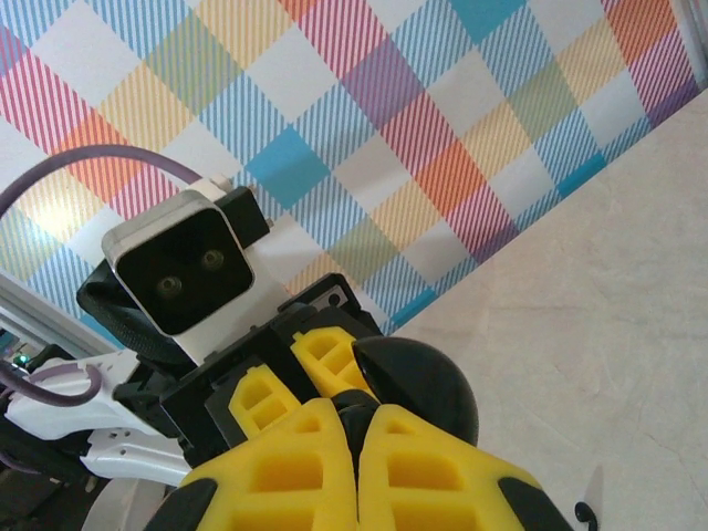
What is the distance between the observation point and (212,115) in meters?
0.570

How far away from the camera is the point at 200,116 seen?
568 mm

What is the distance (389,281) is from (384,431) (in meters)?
0.647

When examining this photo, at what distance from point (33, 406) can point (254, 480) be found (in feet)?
1.353

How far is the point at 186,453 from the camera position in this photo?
0.177 meters

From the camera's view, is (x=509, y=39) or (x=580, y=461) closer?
(x=580, y=461)

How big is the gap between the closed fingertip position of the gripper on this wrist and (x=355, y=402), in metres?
0.026

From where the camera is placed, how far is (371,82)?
58.8 cm

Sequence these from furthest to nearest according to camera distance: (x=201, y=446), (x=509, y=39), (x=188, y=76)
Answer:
(x=509, y=39) → (x=188, y=76) → (x=201, y=446)

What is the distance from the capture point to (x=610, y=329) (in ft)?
1.498

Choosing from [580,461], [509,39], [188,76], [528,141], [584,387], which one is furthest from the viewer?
[528,141]

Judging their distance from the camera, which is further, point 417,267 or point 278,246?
point 417,267

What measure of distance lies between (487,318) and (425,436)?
1.770 feet

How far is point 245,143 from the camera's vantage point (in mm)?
591

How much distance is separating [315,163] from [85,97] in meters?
0.300

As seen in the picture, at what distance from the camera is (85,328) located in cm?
66.3

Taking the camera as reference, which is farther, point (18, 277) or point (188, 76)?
point (18, 277)

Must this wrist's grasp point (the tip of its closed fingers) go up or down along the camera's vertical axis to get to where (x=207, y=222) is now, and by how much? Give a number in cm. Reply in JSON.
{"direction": "up", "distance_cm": 5.1}

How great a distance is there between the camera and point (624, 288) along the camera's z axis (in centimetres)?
47.9

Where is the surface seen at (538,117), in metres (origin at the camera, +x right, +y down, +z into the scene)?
(0.286, -0.226, 0.652)

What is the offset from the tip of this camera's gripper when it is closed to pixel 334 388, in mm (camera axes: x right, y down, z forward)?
(-6, 5, 51)

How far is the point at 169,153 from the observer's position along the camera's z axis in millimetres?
580

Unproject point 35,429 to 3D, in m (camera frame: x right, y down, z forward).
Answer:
(-0.289, 0.150, 0.398)

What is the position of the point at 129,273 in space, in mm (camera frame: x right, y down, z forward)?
(-73, 2, 144)

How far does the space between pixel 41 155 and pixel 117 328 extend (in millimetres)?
464

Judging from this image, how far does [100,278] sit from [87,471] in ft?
1.116

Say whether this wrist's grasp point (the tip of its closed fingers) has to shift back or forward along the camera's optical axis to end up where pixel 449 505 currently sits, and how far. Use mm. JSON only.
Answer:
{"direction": "back", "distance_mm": 36}
